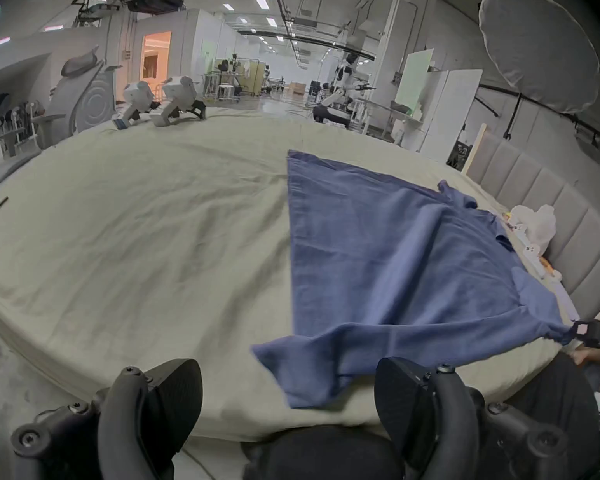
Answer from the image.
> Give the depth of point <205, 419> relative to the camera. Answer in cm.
9.4 centimetres
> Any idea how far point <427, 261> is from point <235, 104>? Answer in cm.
549.8 centimetres
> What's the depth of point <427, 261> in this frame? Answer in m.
0.263 metres
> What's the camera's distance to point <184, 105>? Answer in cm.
62.7 centimetres
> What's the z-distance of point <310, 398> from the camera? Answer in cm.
11.4 centimetres
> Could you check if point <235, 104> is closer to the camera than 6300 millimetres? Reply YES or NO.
YES
